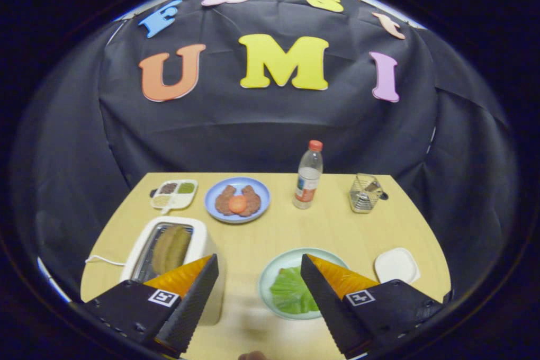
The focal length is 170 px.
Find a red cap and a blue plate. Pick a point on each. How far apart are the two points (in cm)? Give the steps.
Red cap: pixel (315, 145), depth ≈ 39.0 cm
Blue plate: pixel (238, 182), depth ≈ 59.6 cm
Gap across the image ≈ 23.7 cm
Depth gap = 59.6 − 39.0 = 20.6 cm
Total distance = √(gap across the image² + depth gap²) = √(23.7² + 20.6²) = 31.4 cm
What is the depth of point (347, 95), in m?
0.57
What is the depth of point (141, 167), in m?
0.73
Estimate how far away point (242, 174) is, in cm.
66.7
